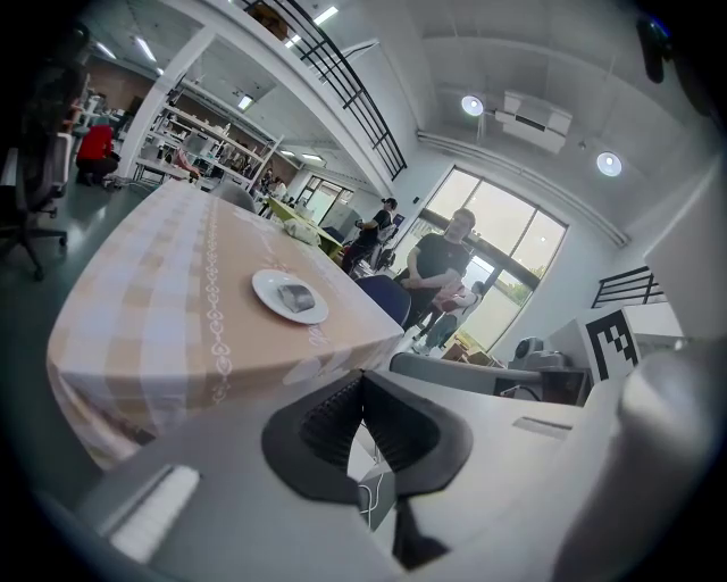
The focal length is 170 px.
> How far into the scene is the spot at column 399, row 251, counting from the camera? Roughly is fine.
about 4.4 meters
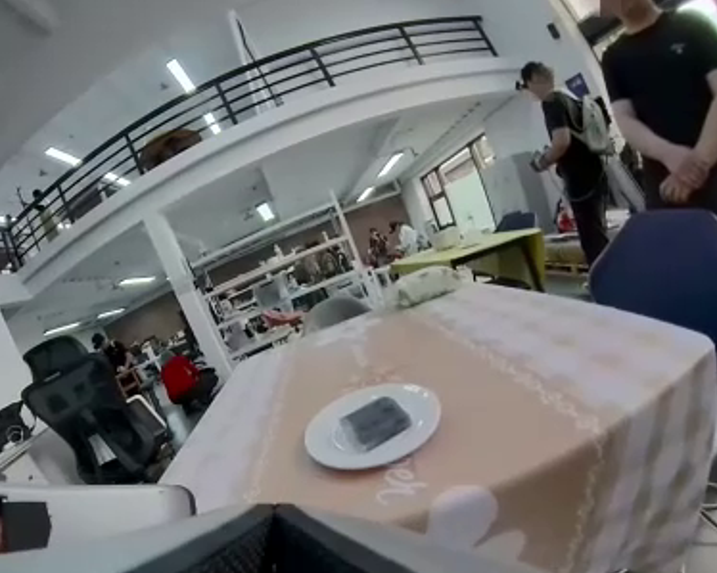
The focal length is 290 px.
> How far into the scene is the spot at column 35, row 163, counting from the camera? Roughly is fine.
about 2.7 meters
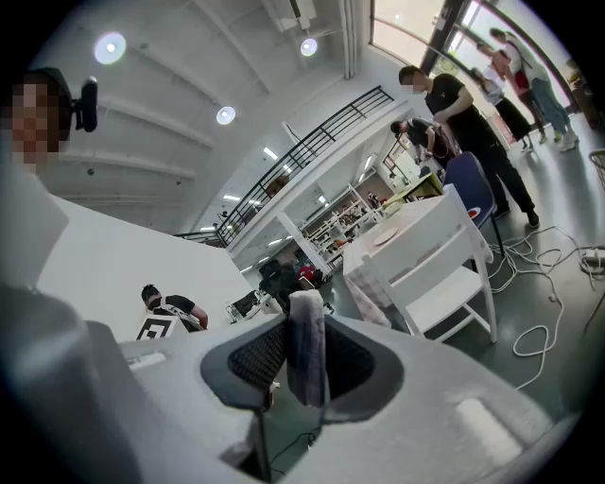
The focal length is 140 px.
> How far into the scene is the spot at column 278, row 209, counting from the camera? Roughly is fine.
about 3.9 meters
